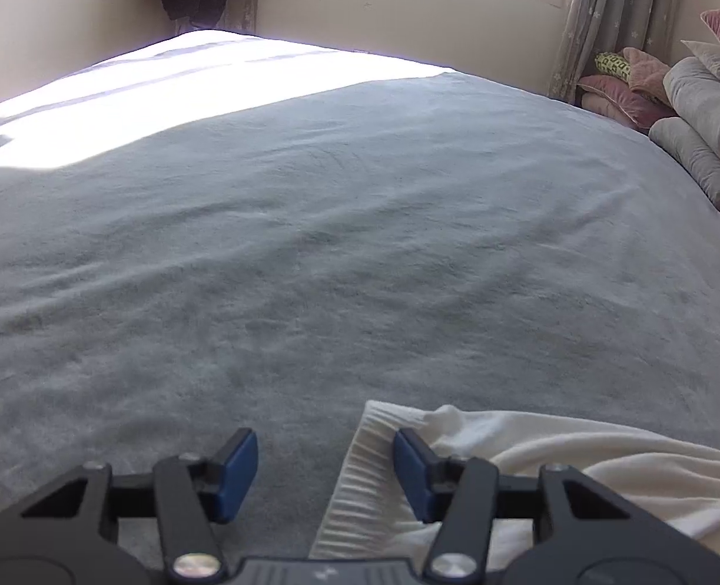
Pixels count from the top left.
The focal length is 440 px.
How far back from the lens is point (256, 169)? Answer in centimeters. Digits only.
38.5
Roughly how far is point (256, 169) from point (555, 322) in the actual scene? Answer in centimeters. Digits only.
28.2
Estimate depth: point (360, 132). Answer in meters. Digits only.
0.519
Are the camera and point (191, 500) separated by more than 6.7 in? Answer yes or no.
no
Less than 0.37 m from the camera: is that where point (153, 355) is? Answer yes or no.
yes
